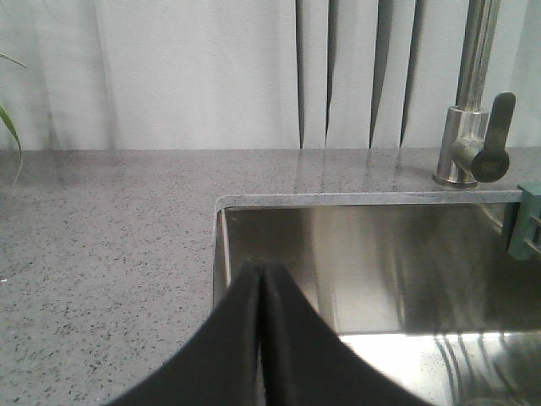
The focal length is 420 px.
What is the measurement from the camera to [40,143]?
0.63 m

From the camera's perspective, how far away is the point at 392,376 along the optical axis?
49.0 cm

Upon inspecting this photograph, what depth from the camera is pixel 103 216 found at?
439 mm

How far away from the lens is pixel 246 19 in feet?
1.92

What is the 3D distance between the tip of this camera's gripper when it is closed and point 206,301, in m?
0.20

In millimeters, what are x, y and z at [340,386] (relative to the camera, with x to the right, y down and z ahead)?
(12, 30, 62)

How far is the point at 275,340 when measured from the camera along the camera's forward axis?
79mm

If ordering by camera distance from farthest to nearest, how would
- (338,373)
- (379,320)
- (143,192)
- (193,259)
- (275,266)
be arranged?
(379,320), (143,192), (193,259), (275,266), (338,373)

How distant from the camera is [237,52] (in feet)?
1.98

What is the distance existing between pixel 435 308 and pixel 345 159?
0.762ft

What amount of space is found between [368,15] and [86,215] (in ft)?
1.48

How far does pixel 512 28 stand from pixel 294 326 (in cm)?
66.7

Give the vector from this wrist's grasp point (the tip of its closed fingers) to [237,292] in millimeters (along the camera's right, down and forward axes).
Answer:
(-6, -6, -24)

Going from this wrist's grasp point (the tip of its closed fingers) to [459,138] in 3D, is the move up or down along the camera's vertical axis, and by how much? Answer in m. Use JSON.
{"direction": "up", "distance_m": 0.087}

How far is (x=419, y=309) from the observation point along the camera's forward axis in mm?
555

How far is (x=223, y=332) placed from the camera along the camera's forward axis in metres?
0.08

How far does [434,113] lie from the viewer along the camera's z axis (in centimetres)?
64.3

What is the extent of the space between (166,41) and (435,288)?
0.49m

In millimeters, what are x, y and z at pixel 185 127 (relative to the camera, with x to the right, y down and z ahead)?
(-116, -90, 643)

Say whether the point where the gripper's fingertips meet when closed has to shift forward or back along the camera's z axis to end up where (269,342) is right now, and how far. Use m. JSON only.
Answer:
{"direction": "back", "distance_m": 0.030}

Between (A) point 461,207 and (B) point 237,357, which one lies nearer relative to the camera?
(B) point 237,357

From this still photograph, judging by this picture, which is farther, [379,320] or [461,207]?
[379,320]

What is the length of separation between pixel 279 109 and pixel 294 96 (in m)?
0.03

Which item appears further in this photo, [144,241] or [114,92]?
[114,92]

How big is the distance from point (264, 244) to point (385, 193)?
0.515 feet

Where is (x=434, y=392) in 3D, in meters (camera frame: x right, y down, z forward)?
(0.192, 0.229, 0.473)

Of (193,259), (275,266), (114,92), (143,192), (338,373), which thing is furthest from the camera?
(114,92)
